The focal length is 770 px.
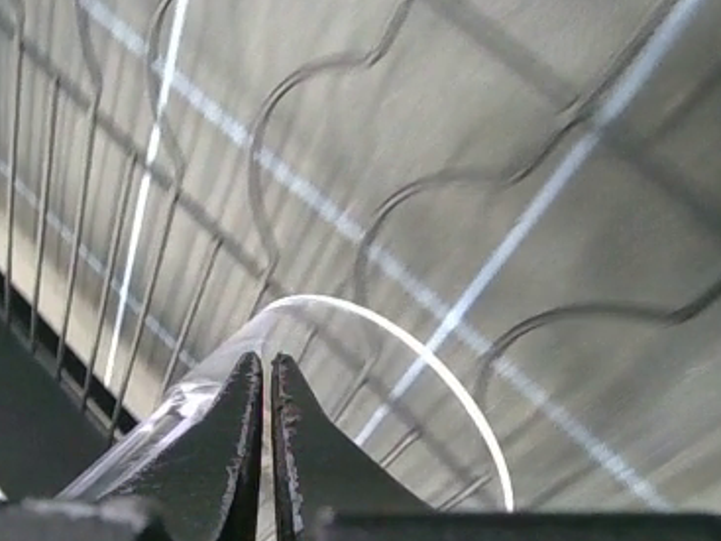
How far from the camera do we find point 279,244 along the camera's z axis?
0.739 ft

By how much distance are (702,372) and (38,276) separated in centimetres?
25.6

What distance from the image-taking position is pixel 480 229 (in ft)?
0.587

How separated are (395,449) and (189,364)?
0.313ft

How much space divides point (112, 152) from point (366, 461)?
19.5 centimetres

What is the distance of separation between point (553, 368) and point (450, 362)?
29mm

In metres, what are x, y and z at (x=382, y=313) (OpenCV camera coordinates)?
(0.005, 0.012, 0.211)

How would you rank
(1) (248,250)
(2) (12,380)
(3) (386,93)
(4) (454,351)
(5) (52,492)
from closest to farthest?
(3) (386,93) → (4) (454,351) → (1) (248,250) → (5) (52,492) → (2) (12,380)

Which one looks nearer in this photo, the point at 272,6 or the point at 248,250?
the point at 272,6

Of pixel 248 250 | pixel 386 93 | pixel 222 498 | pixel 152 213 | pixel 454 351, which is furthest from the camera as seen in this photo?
pixel 152 213

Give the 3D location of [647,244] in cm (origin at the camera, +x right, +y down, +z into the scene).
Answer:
(5.5, -0.5, 15.6)

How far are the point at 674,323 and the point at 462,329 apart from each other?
5.2cm

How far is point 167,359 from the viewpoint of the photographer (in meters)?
0.299

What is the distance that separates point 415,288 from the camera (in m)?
0.199

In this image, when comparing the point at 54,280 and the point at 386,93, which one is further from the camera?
the point at 54,280

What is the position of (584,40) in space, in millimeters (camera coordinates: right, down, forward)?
(41, -42, 146)

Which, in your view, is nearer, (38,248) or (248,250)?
(248,250)

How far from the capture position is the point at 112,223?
0.279m

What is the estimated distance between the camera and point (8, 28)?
0.865 feet

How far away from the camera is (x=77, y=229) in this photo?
0.900ft

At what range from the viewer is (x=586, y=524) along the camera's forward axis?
0.035 metres

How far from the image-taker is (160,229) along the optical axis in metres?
0.261

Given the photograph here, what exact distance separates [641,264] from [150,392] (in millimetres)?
222
